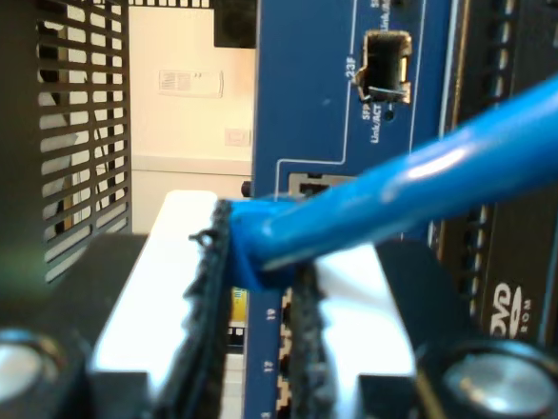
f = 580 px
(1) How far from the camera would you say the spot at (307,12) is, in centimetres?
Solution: Roughly 13.1 cm
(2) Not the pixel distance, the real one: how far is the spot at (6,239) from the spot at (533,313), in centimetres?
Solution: Roughly 27.9 cm
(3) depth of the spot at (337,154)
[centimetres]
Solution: Roughly 13.7 cm
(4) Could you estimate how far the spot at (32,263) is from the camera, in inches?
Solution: Roughly 13.7 in
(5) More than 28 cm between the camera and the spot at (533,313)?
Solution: Nope
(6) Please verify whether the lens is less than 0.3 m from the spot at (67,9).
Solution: Nope
